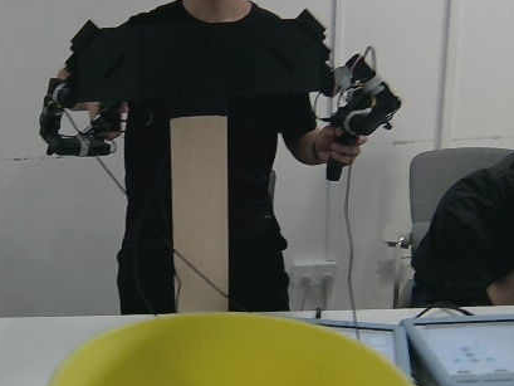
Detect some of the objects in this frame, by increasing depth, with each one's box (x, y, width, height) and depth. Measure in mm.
1. gray office chair: [386, 147, 127, 161]; 2030 mm
2. white wall socket: [289, 260, 48, 27]; 2417 mm

